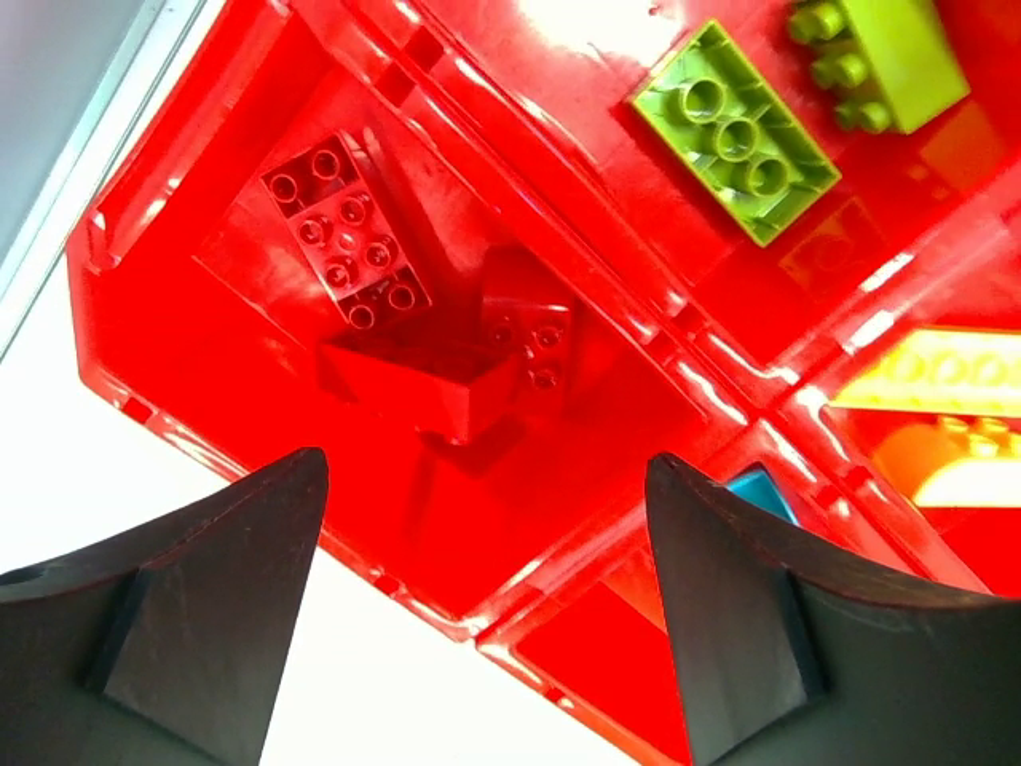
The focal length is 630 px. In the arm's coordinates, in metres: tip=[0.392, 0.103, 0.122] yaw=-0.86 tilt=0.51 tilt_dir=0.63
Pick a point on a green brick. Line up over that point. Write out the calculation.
Green brick: pixel (707, 102)
Where the gripper would land: (480, 391)
Offset right in the image ≈ 0.070 m
Offset up in the image ≈ 0.083 m
Image right, in the arm's axes = (cos(yaw), sin(yaw)) = (cos(-0.86), sin(-0.86)) = (0.652, -0.758)
Image up, in the arm's axes = (-sin(yaw), cos(yaw)) = (0.758, 0.652)
Move = offset right × image right + offset up × image up = 0.070 × (0.652, -0.758) + 0.083 × (0.758, 0.652) = (0.109, 0.001) m
Goal = tip + move = (0.392, 0.103) + (0.109, 0.001) = (0.501, 0.104) m
Distance to move = √(0.109² + 0.001²) = 0.109 m
Already lined up (within 0.02 m)? 0.109 ≥ 0.02, so no
